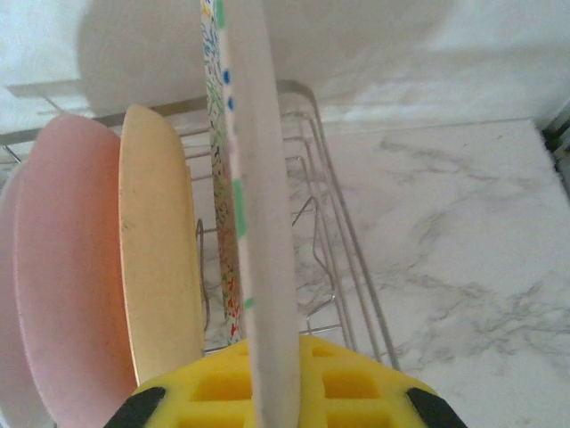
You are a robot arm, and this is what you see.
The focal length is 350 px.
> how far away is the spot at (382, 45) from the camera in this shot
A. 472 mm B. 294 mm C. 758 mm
B.
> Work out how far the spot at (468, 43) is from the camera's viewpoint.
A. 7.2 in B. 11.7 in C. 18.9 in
B.
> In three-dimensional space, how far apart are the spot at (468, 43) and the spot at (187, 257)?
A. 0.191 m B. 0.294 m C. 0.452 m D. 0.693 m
B.
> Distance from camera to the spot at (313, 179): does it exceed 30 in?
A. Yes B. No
B.
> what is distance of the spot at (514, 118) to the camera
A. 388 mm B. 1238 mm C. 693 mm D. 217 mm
A.
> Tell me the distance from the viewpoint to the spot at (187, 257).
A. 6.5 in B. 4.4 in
A.
